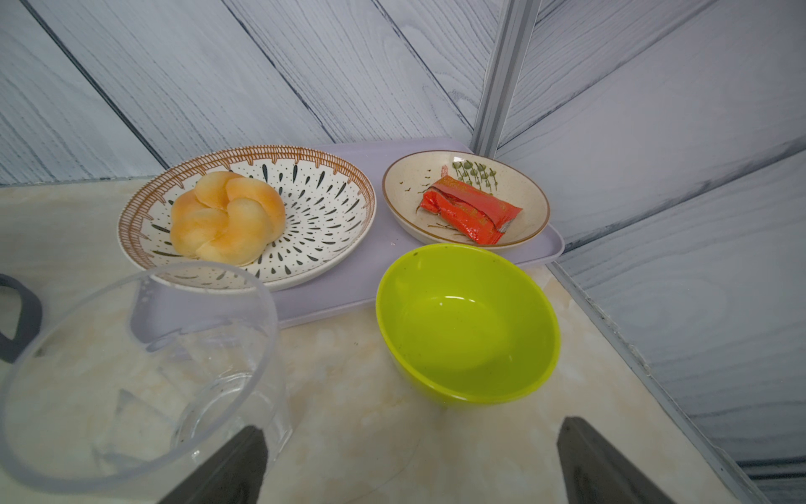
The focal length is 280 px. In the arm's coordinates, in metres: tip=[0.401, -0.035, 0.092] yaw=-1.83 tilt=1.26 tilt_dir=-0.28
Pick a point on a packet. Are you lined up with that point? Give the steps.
Packet: at (469, 212)
Going straight down, the gripper lands at: (389, 486)
Offset right in the picture ≈ 0.073 m
Offset up in the picture ≈ 0.209 m
Picture right, in the arm's axes = (cos(yaw), sin(yaw)) = (cos(-1.83), sin(-1.83)) = (-0.256, -0.967)
Picture up, in the arm's axes = (-sin(yaw), cos(yaw)) = (0.967, -0.256)
Move = offset right × picture right + offset up × picture up = 0.073 × (-0.256, -0.967) + 0.209 × (0.967, -0.256) = (0.183, -0.124) m
Target = tip + move = (0.401, -0.035) + (0.183, -0.124) = (0.584, -0.159) m
Length of the move = √(0.183² + (-0.124)²) = 0.221 m
Lined up (within 0.02 m)? 0.221 ≥ 0.02, so no
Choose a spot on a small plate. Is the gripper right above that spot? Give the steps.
Small plate: at (405, 184)
Going straight down, the gripper lands at: (389, 486)
Offset right in the picture ≈ 0.010 m
Offset up in the picture ≈ 0.271 m
Picture right, in the arm's axes = (cos(yaw), sin(yaw)) = (cos(-1.83), sin(-1.83)) = (-0.256, -0.967)
Picture up, in the arm's axes = (-sin(yaw), cos(yaw)) = (0.967, -0.256)
Move = offset right × picture right + offset up × picture up = 0.010 × (-0.256, -0.967) + 0.271 × (0.967, -0.256) = (0.259, -0.079) m
Target = tip + move = (0.401, -0.035) + (0.259, -0.079) = (0.660, -0.114) m
Length of the move = √(0.259² + (-0.079)²) = 0.271 m
Lined up (within 0.02 m)? 0.271 ≥ 0.02, so no
